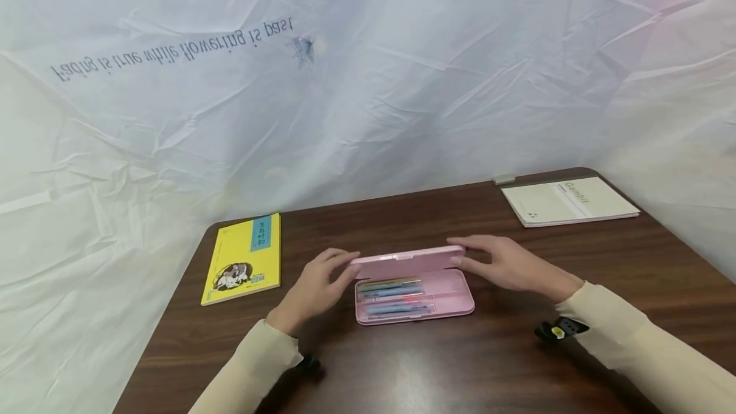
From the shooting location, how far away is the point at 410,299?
0.497m

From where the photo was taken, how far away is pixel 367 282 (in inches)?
20.82

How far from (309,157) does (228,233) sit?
1.033 ft

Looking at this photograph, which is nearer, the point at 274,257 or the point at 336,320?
the point at 336,320

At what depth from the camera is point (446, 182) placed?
2.291ft

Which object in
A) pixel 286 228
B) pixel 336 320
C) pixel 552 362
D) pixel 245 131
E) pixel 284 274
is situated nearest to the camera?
pixel 552 362

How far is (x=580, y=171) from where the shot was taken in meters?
0.684

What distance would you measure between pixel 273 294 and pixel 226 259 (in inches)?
6.25

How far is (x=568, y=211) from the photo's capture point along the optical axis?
58.3 centimetres

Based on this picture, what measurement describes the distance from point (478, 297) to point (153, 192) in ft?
2.322

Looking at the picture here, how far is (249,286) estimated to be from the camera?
1.890 ft

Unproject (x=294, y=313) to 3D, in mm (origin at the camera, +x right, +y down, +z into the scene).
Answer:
(-103, 167, 391)

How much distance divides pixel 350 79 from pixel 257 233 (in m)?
0.453

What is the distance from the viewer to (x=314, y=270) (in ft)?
1.386

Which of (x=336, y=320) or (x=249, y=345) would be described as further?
(x=336, y=320)

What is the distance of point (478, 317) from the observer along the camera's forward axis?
1.529ft

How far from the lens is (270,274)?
593 mm

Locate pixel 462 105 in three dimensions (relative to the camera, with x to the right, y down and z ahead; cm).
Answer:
(17.9, -21.5, 54.2)

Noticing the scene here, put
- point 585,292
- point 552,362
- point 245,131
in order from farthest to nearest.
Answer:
point 245,131, point 552,362, point 585,292

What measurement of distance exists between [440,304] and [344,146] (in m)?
0.390

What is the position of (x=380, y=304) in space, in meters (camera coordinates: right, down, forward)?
(0.022, 0.192, 0.499)

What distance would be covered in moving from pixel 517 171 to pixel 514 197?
90 millimetres

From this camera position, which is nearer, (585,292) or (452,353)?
(585,292)
